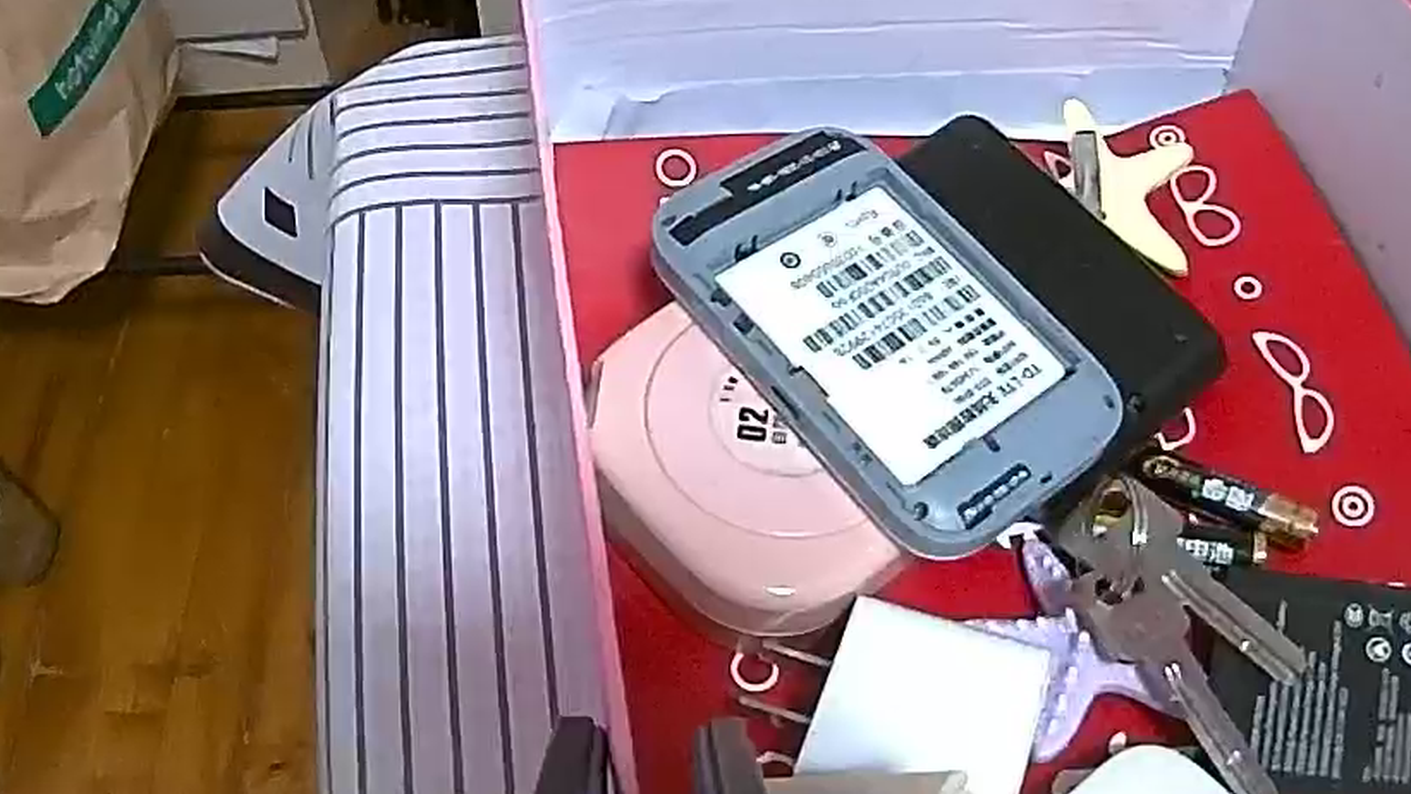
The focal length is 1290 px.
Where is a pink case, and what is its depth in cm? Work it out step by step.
Pixel: (755, 540)
Edges: (597, 366), (828, 623)
Size in the image = sqrt((828 - 597)^2 + (623 - 366)^2) = 346 px
Physical size: about 7.0 cm
Depth = focal length * physical size / size in the image = 1290 * 7.0 / 346 = 26.1 cm
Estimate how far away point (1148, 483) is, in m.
0.26
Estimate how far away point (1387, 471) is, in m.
0.26
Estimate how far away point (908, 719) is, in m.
0.23
